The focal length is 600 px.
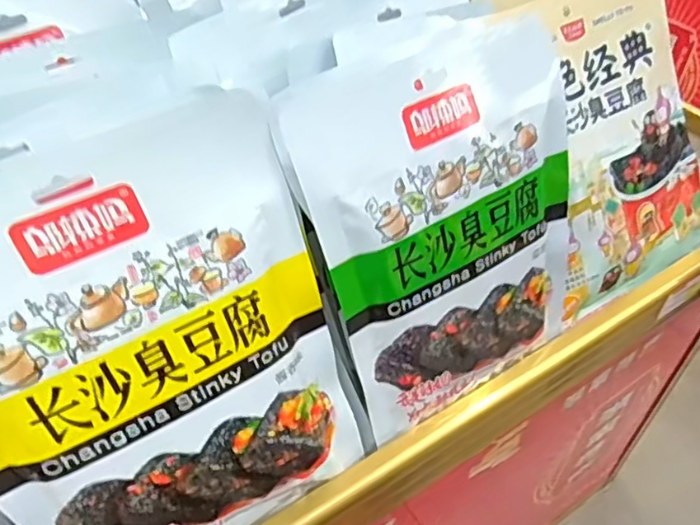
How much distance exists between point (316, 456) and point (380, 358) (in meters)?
0.074

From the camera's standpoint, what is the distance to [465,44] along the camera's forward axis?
0.348 m

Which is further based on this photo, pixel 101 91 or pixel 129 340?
pixel 101 91

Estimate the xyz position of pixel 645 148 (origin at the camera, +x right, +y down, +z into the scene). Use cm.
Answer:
(25.9, -9.9, 51.4)

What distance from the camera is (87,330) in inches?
11.02

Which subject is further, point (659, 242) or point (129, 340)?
point (659, 242)

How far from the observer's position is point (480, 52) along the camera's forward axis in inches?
13.68

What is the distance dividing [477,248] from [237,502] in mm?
212

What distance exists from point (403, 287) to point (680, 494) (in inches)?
41.43

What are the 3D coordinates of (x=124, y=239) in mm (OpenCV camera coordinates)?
(-101, -10, 281)

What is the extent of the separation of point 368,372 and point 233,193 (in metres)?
0.153

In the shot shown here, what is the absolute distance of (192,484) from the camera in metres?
0.333

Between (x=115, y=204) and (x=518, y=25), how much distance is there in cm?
24.4

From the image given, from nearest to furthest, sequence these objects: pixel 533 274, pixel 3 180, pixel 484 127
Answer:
pixel 3 180 → pixel 484 127 → pixel 533 274

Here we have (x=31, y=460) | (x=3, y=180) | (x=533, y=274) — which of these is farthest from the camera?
(x=533, y=274)

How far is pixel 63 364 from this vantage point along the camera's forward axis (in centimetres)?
27.9

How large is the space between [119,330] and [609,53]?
17.14 inches

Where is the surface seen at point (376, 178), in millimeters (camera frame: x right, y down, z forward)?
(15, -45, 326)

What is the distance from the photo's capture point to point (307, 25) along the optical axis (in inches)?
16.51

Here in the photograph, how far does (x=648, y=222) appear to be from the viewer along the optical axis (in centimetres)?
53.6

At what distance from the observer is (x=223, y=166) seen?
0.298m

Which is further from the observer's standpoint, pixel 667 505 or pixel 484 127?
pixel 667 505

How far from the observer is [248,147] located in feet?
0.990
